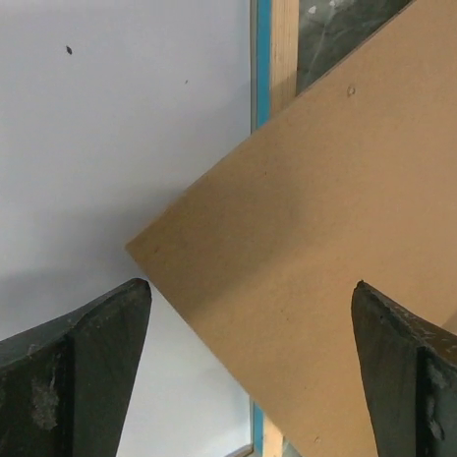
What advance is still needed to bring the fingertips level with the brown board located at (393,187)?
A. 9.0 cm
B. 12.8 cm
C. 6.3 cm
A
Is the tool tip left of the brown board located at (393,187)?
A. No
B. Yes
B
